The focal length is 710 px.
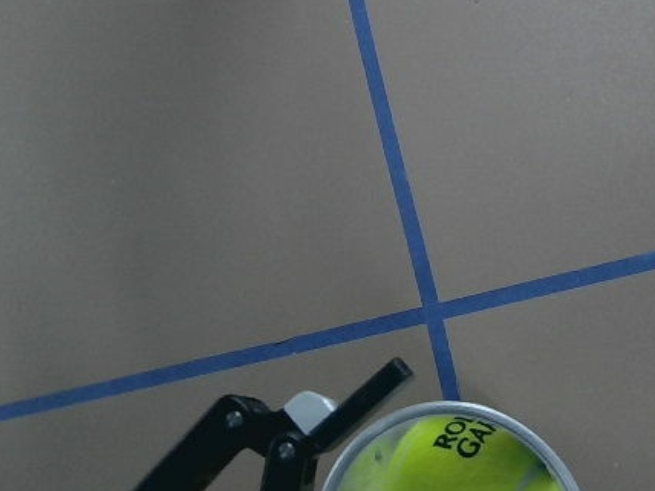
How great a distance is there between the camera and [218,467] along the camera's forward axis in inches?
8.57

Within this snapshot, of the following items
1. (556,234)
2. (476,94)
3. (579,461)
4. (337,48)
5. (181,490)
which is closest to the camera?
(181,490)

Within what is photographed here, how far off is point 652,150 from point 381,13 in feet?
0.631

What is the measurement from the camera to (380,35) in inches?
18.05

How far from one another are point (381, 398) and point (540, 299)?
21.3cm

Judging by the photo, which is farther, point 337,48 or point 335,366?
point 337,48

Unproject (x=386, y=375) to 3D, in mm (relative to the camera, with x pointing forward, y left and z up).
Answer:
(215, -18, -40)

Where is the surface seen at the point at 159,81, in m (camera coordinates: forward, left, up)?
(0.495, 0.114, 0.112)

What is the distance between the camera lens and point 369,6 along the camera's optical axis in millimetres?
465

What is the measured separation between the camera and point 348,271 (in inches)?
17.02

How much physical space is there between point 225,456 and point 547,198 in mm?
267

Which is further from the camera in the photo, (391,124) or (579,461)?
(391,124)

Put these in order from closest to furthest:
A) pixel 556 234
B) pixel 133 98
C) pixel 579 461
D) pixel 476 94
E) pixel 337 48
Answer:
pixel 579 461 < pixel 556 234 < pixel 476 94 < pixel 337 48 < pixel 133 98

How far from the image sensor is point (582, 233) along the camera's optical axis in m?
0.400

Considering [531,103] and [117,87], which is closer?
[531,103]

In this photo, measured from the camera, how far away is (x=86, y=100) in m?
0.507

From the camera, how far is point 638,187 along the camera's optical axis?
15.60 inches

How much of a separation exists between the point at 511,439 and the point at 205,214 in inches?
12.03

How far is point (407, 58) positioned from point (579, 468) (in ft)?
0.876

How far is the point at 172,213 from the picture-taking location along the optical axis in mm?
472

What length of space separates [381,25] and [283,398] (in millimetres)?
246

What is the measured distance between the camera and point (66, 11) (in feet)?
1.730

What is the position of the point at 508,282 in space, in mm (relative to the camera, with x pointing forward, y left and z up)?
(405, -106, -21)
